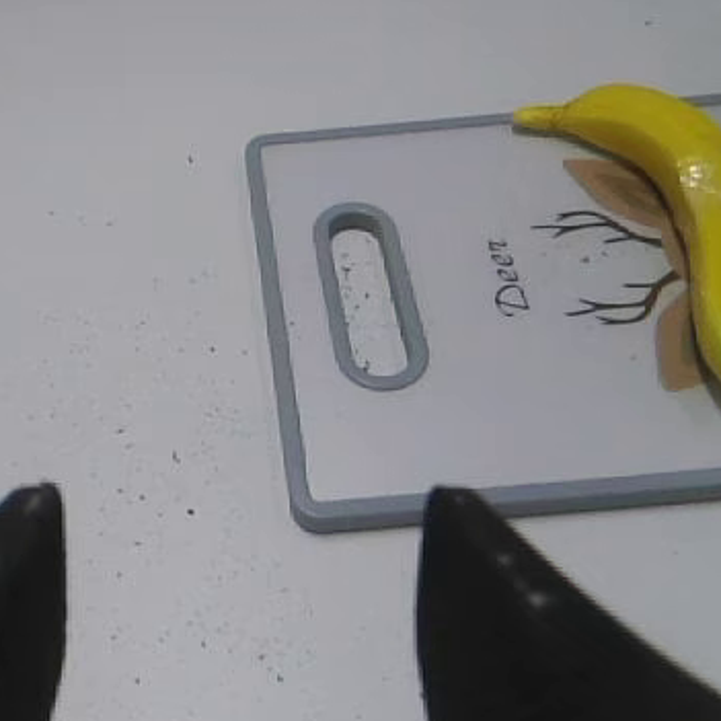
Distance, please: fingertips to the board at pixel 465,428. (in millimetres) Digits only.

310

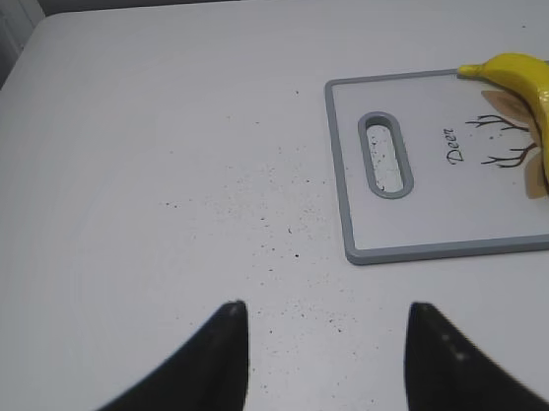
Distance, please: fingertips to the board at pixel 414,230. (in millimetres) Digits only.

289

